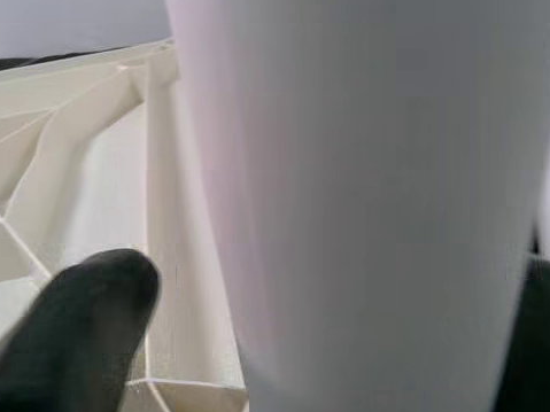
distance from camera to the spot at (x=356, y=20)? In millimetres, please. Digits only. 50
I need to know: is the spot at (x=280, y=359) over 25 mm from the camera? yes
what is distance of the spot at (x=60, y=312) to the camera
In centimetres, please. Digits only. 6.6
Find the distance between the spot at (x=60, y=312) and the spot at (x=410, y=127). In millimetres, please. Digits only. 54
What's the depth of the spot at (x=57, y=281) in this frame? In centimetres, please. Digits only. 7.6
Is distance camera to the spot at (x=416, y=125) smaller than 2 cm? no
